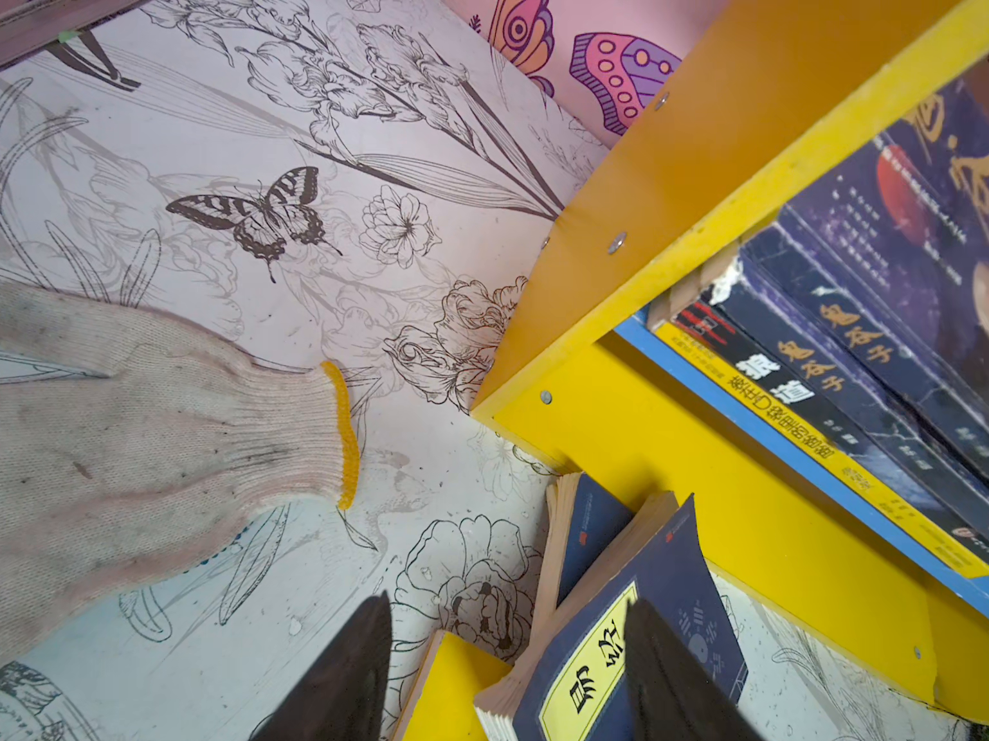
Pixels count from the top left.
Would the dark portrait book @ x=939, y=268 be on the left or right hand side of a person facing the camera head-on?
Left.
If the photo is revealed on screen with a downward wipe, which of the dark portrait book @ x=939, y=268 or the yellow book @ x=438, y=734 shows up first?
The dark portrait book.
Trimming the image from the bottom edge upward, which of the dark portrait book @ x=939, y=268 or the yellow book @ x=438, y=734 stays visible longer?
The dark portrait book.
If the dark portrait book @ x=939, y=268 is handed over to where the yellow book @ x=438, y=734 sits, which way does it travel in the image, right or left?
Left.
